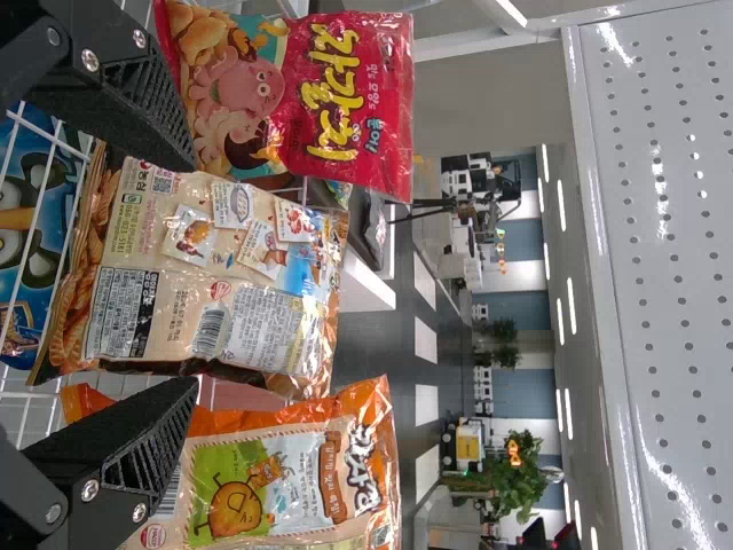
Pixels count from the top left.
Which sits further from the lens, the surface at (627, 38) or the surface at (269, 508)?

The surface at (627, 38)

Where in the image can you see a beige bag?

(212, 275)

